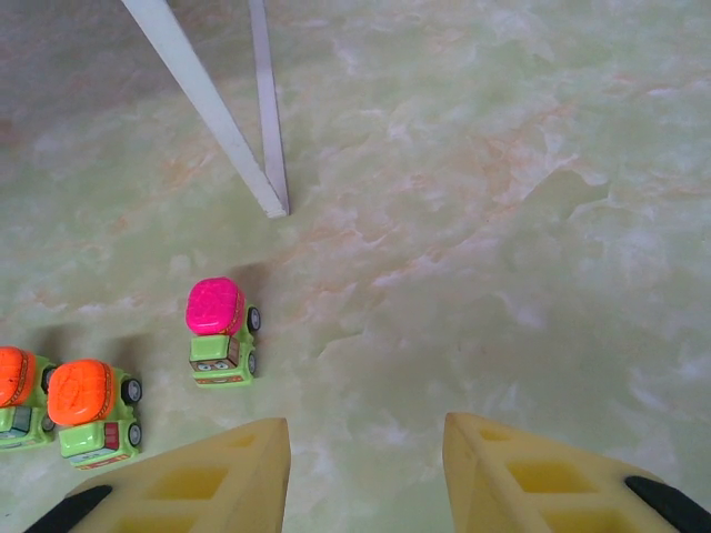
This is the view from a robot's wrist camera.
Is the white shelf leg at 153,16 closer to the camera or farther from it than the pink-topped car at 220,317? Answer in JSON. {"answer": "closer"}
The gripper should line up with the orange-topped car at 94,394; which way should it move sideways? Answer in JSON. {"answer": "left"}
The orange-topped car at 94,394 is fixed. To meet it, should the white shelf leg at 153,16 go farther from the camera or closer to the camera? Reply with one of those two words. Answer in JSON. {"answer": "farther"}
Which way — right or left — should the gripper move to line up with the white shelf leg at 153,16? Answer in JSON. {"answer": "left"}
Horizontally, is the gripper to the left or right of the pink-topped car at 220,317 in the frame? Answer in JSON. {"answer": "right"}
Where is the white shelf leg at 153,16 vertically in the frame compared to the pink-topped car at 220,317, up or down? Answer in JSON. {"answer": "up"}
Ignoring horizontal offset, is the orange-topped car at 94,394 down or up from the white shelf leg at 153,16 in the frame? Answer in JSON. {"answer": "down"}
